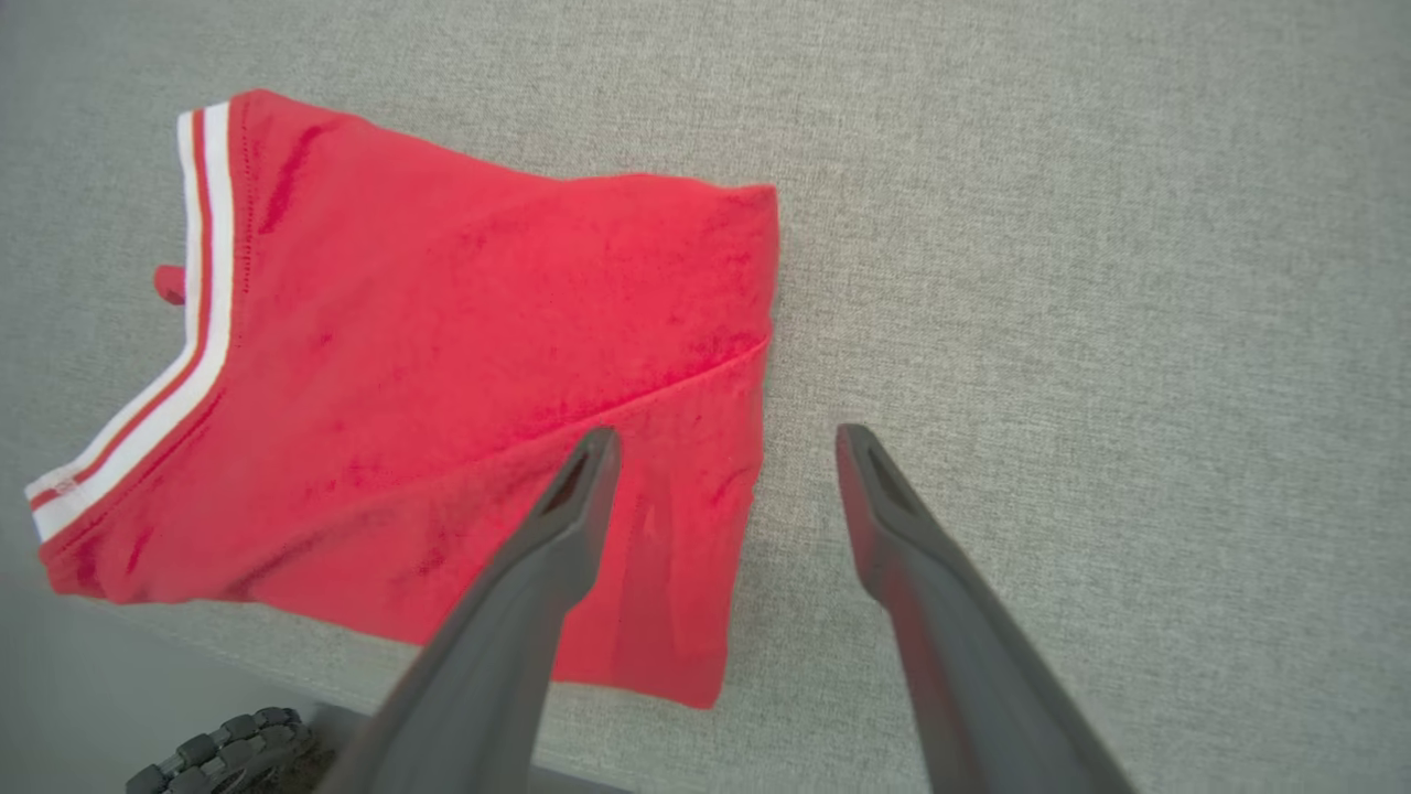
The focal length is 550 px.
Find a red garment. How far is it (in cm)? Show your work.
Position in the image: (453, 310)
Edge pixels: (366, 631), (452, 152)
Size in the image = sqrt((452 - 366)^2 + (631 - 152)^2) = 487 px
Physical size: about 14.6 cm
Distance = focal length * physical size / size in the image = 550 * 14.6 / 487 = 16.5 cm
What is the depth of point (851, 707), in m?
0.170
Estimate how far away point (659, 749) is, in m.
0.180
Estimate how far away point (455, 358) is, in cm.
16.1
